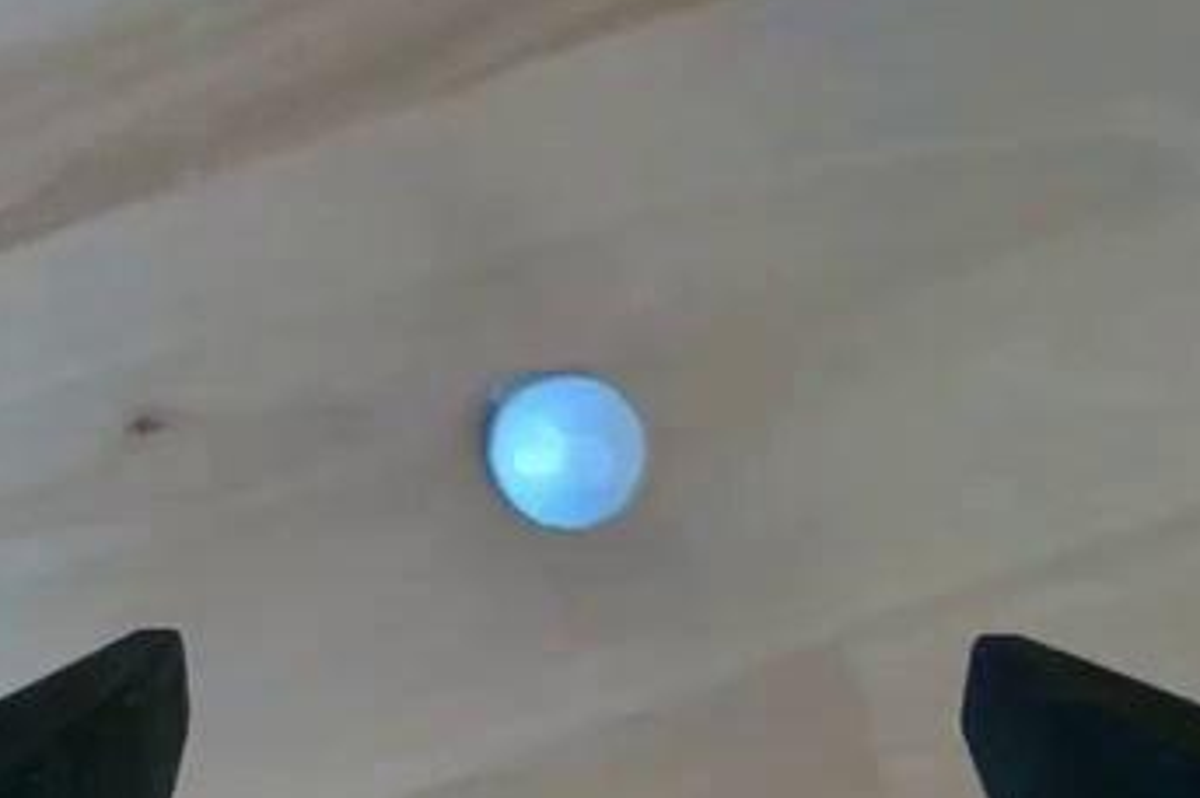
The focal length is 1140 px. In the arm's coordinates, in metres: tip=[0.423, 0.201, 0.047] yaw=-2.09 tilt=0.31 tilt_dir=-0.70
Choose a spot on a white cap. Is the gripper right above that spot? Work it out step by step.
White cap: pixel (568, 453)
Where the gripper would land: (528, 595)
Offset right in the image ~ 0.000 m
Offset up in the image ~ 0.022 m
Image right, in the arm's axes = (cos(yaw), sin(yaw)) = (cos(-2.09), sin(-2.09)) = (-0.496, -0.868)
Image up, in the arm's axes = (-sin(yaw), cos(yaw)) = (0.868, -0.496)
Move = offset right * image right + offset up * image up = 0.000 * (-0.496, -0.868) + 0.022 * (0.868, -0.496) = (0.019, -0.011) m
Goal = tip + move = (0.423, 0.201) + (0.019, -0.011) = (0.442, 0.190) m
Length of the move = sqrt(0.019**2 + (-0.011)**2) = 0.022 m
Lined up (within 0.02 m)? 0.022 >= 0.02, so no
